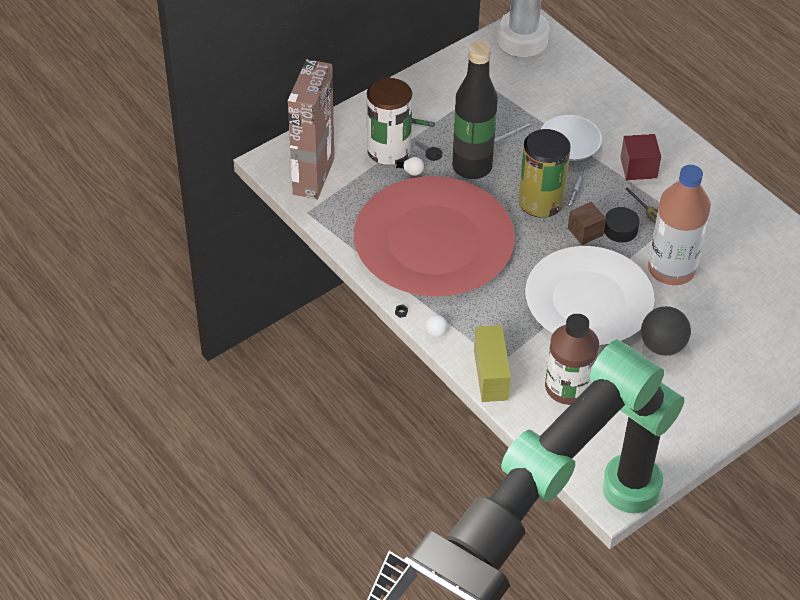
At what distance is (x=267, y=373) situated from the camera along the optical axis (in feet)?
10.020

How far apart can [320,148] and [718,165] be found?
0.598m

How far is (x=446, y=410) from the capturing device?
3007mm

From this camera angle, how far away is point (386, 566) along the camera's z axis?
1859mm

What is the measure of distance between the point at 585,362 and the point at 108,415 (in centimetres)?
111.7

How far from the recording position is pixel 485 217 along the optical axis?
243.9 centimetres

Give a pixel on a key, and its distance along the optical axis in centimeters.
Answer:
[430, 151], 253.1 centimeters

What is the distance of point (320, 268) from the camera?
311.2 centimetres

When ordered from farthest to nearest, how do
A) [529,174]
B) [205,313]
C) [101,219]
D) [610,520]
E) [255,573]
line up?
[101,219], [205,313], [255,573], [529,174], [610,520]

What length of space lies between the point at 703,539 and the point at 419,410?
542mm

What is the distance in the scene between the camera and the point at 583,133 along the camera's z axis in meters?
2.554

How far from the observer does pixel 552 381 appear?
7.292 ft

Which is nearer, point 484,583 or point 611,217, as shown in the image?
point 484,583

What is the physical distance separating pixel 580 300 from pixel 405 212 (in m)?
0.292

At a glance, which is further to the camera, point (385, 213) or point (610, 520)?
point (385, 213)

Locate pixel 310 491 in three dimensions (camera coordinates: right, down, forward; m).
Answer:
(-0.153, 0.327, 2.894)

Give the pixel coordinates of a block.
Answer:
[640, 157]

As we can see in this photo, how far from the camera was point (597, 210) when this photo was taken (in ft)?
7.917

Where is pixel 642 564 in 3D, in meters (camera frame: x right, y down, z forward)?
(0.402, 0.439, 2.811)
